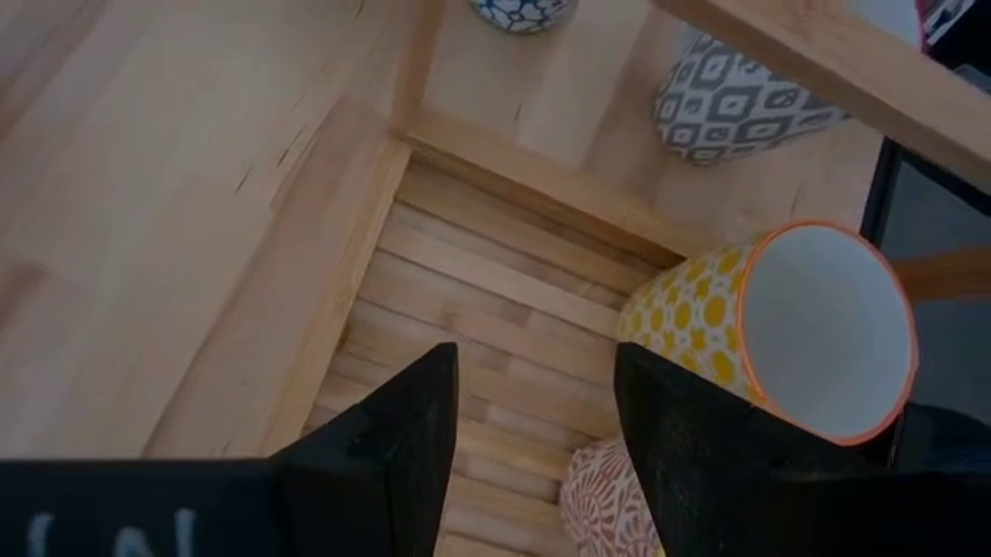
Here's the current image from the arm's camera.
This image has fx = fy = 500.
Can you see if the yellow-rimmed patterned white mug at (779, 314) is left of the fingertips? Nope
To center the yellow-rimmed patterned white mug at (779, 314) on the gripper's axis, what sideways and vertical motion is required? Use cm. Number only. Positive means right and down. (11.5, 3.4)
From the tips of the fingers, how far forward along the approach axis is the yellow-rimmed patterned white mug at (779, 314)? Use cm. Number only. 10.9
